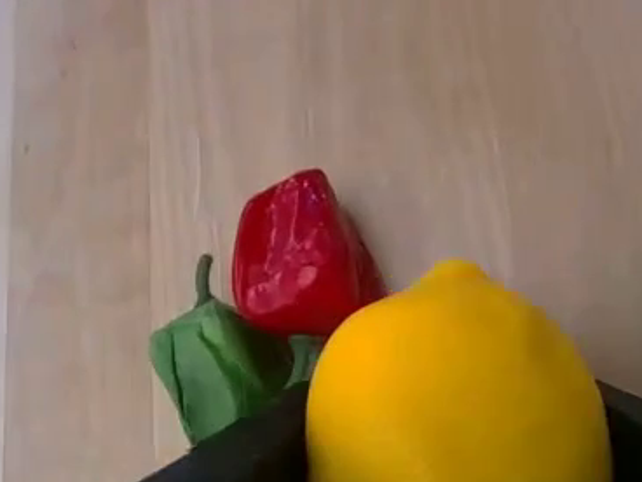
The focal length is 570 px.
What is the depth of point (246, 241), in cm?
11.6
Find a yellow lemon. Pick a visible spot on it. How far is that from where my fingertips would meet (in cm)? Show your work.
Where the fingertips would meet: at (449, 417), depth ≈ 11.0 cm
Yellow lemon: at (457, 442), depth ≈ 7.2 cm
Forward = object depth - fingertip depth = 7.2 - 11.0 = -3.8 cm
Right of the fingertips ≈ -0.2 cm
Down from the fingertips ≈ -0.3 cm
Distance = sqrt(forward^2 + right^2 + down^2) = sqrt((-3.8)^2 + (-0.2)^2 + (-0.3)^2) = 3.8 cm
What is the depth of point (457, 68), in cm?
13.5
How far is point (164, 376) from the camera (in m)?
0.116
